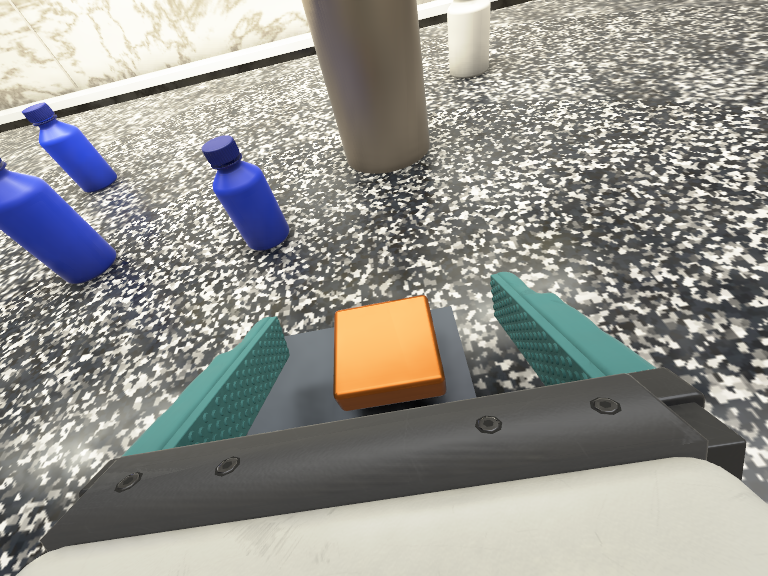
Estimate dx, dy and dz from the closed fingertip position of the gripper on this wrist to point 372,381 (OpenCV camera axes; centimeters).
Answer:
(-0.6, 2.8, -2.4)

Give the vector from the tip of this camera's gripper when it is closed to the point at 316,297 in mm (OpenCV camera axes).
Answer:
(-51, -8, 76)

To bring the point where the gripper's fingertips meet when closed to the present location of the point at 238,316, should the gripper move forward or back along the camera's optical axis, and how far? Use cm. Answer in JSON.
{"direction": "forward", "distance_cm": 7.8}

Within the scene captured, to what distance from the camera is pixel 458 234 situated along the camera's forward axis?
277 mm

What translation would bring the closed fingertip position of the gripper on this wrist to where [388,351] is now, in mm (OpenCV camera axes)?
(1, 16, -15)

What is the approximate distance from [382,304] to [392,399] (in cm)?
5.0

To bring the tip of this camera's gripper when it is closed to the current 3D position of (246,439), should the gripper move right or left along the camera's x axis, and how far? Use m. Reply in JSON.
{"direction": "left", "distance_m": 0.030}

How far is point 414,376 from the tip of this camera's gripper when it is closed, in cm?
3.8

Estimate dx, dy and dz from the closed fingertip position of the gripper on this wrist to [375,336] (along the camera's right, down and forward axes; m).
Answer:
(-0.005, 0.009, -0.008)

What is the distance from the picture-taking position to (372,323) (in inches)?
7.19

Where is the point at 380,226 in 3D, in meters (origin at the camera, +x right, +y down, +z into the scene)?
(-0.003, -0.052, 0.302)

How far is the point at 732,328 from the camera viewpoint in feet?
0.62

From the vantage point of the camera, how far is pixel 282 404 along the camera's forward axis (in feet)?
0.63

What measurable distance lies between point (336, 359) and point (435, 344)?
0.05 metres

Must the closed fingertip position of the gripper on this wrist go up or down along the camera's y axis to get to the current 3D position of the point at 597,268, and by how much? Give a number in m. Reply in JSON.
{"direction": "up", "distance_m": 0.028}

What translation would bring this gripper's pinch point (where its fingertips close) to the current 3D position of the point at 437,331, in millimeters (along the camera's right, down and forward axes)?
(30, 10, 20)

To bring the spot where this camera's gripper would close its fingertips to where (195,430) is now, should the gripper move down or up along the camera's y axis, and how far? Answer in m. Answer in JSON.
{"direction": "down", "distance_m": 0.028}

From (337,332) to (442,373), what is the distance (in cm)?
5.8

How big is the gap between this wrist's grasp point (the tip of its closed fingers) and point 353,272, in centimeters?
9.3

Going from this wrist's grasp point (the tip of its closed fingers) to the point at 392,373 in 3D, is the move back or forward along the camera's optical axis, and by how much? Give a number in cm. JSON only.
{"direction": "back", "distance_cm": 2.3}
